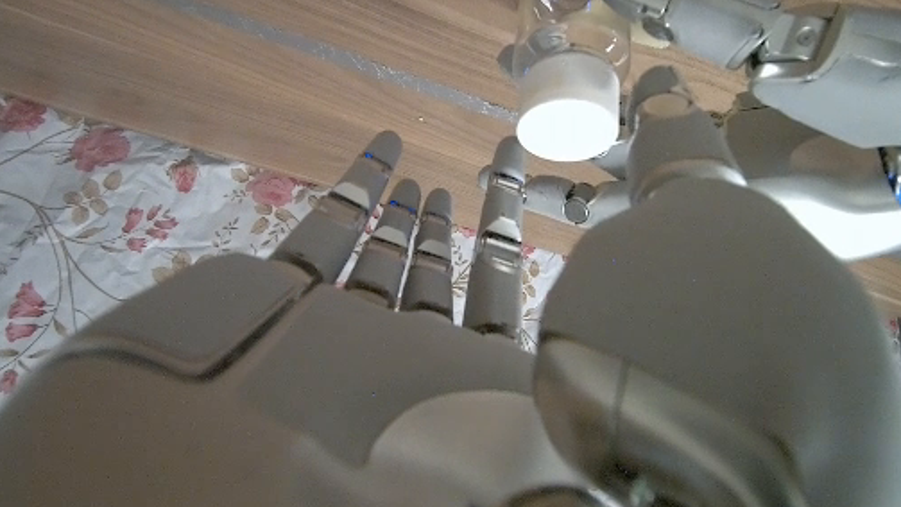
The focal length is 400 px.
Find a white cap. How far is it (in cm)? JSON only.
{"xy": [566, 88], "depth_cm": 15.4}
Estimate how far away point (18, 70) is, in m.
0.436
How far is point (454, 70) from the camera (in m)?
0.342
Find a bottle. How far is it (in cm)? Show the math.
Location: (572, 45)
Opposite edges: (518, 36), (629, 36)
Apparent span = 629 − 518 = 111 px
Actual span ≈ 4.5 cm
Distance from the camera = focal length × actual span ÷ apparent span = 400 × 4.5 ÷ 111 = 16.2 cm
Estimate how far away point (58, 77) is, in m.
0.437
